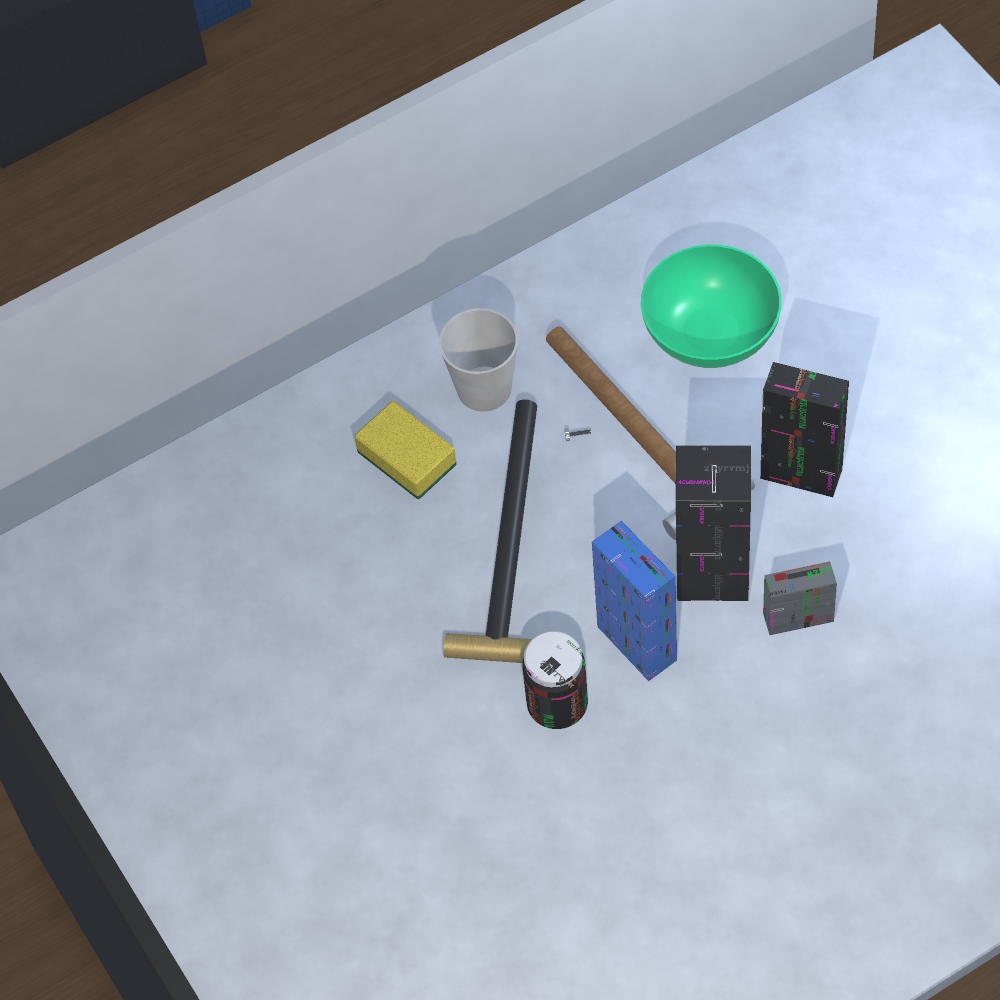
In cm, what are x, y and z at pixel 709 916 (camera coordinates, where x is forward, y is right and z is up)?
(295.4, 21.7, -43.1)

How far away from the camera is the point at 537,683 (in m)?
3.001

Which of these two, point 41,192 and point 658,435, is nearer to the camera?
point 658,435

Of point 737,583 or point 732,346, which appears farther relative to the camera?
point 732,346

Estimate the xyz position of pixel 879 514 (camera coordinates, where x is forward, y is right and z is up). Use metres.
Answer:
(3.192, 0.424, -0.016)

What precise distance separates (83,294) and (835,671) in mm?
947

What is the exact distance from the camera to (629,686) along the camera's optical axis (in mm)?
3099

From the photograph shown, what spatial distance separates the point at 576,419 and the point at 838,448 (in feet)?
1.056

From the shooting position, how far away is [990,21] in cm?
448.7

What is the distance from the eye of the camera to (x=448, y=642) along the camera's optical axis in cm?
311.1

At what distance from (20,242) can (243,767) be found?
1.539m

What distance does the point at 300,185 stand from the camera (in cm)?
331.6

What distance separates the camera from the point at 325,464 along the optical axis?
3272mm

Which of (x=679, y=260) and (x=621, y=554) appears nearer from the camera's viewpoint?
(x=621, y=554)

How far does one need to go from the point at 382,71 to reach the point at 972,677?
5.945 feet

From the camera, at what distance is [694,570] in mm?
3091

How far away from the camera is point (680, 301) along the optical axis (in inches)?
131.75
